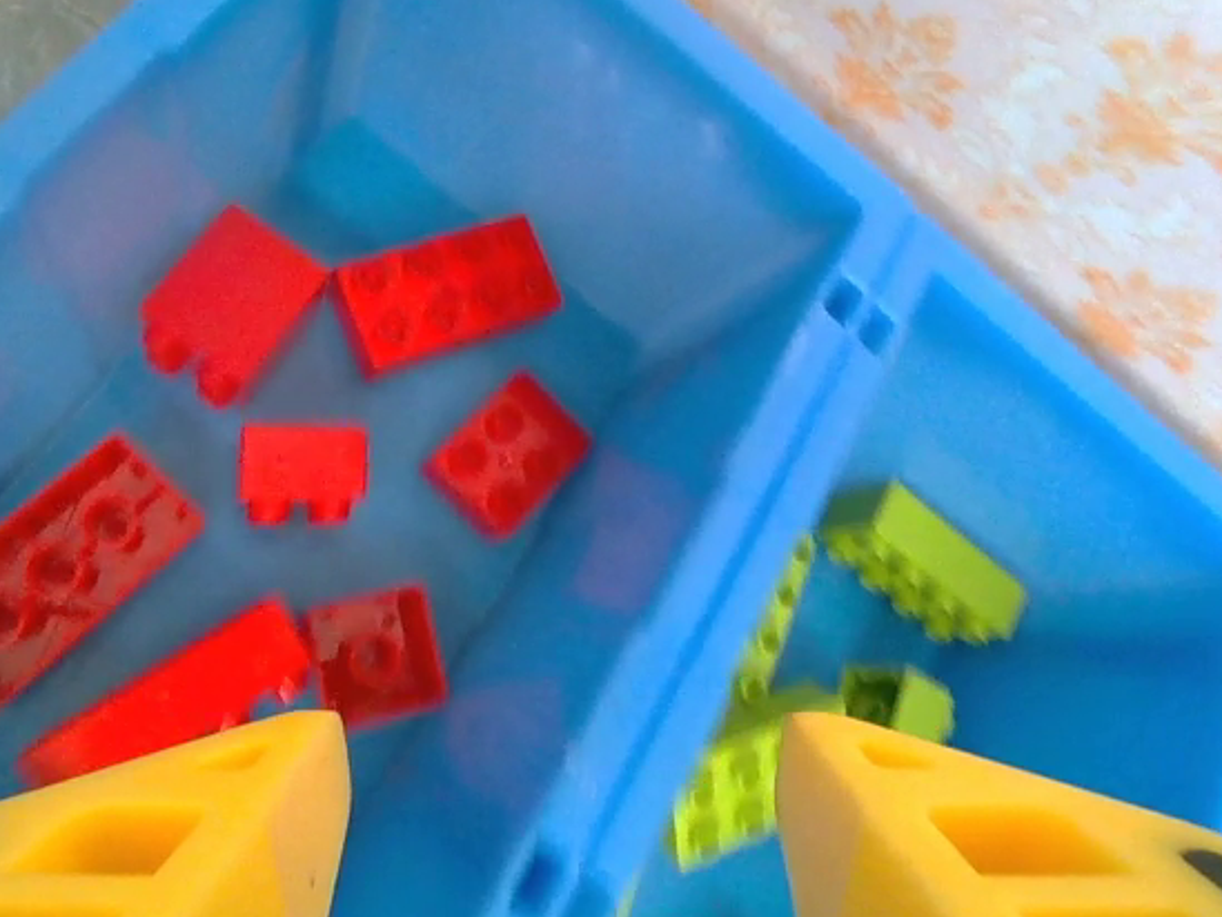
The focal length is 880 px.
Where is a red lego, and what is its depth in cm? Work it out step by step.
Location: (5, 610)
Edges: (2, 522), (91, 628)
Size in pixels = sqrt((91 - 2)^2 + (628 - 522)^2) = 138 px
Actual size: about 3.2 cm
Depth = focal length * actual size / size in pixels = 880 * 3.2 / 138 = 20.4 cm
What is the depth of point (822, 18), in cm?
33.0
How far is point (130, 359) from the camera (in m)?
0.238
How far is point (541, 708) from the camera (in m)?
0.178
